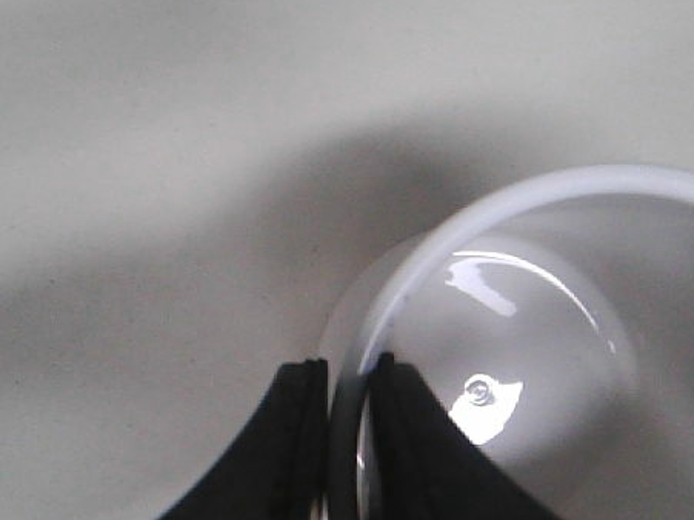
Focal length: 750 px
[INFO] closest to lens, the point at 131,265 or the point at 548,86: The point at 131,265
[INFO] closest to lens, the point at 650,442 or the point at 613,194: The point at 613,194
[INFO] the point at 208,259 depth value: 19 centimetres
[INFO] the point at 245,305 distance from viewpoint: 19 centimetres
[INFO] sensor-to-point at 266,325 distance: 19 centimetres
[INFO] line length the point at 650,442 to the point at 266,325: 9 centimetres
